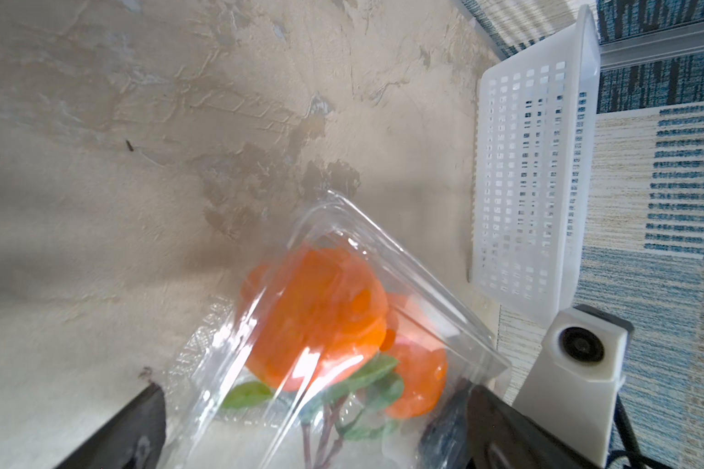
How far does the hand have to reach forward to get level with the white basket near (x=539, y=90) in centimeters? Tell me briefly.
29.8 centimeters in the pointing direction.
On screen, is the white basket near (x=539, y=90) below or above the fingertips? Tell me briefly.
The white basket near (x=539, y=90) appears above the fingertips in the picture.
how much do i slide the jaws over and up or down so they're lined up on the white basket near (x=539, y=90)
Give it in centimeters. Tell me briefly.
I'd say 24.1 centimeters right and 6.0 centimeters up.
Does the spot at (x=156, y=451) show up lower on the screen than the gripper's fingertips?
Yes.
